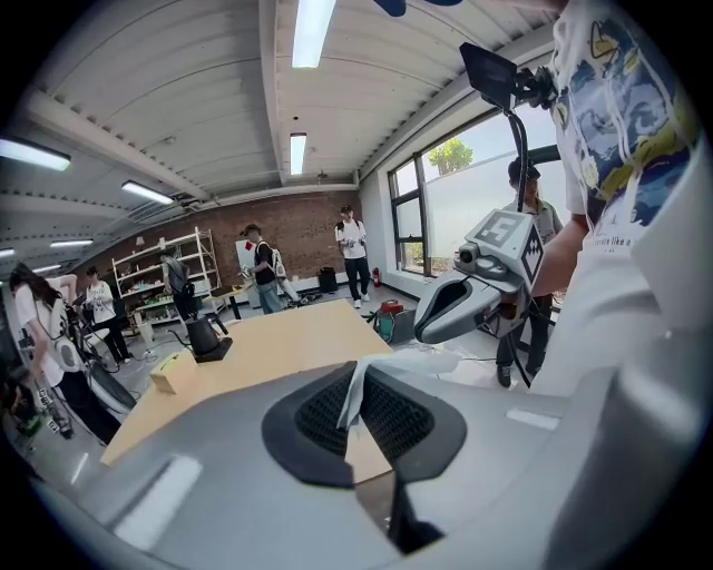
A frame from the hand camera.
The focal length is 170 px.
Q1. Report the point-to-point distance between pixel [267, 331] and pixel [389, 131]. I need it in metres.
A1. approx. 3.24 meters

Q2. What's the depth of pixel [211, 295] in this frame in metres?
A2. approx. 1.87 meters

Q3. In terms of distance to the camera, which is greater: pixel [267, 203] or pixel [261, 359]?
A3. pixel [267, 203]

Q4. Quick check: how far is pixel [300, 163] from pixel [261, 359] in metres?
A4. approx. 2.80 meters

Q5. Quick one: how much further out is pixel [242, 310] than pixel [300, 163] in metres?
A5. approx. 1.07 meters

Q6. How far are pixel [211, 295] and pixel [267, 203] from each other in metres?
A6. approx. 2.66 meters

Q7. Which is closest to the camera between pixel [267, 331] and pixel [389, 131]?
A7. pixel [267, 331]

